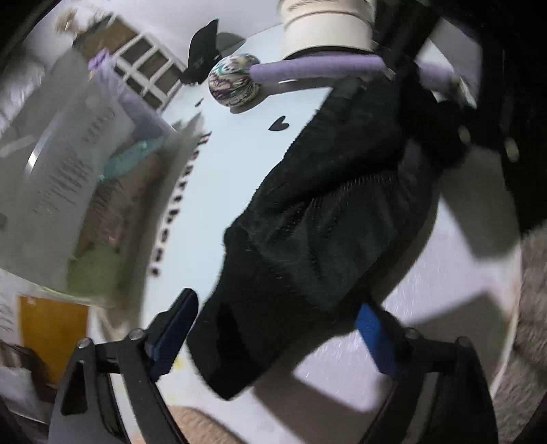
Prompt: What's the range from the camera to the spot at pixel (x=191, y=188)?
Response: approximately 9.4 in

Prompt: Which of the spot at pixel (x=361, y=377) and the spot at pixel (x=427, y=102) is at the greater distance from the camera?
Response: the spot at pixel (x=361, y=377)

Prompt: So how far is the spot at pixel (x=125, y=141) from the spot at pixel (x=151, y=93)?
Response: approximately 17.7 in

Prompt: I need the actual distance from the spot at pixel (x=191, y=188) to the spot at pixel (x=375, y=155), not the on-screen one.
Response: approximately 8.2 in

Prompt: How much more remote from the camera is the spot at pixel (x=151, y=93) than the spot at pixel (x=375, y=155)?
Response: approximately 15.3 in

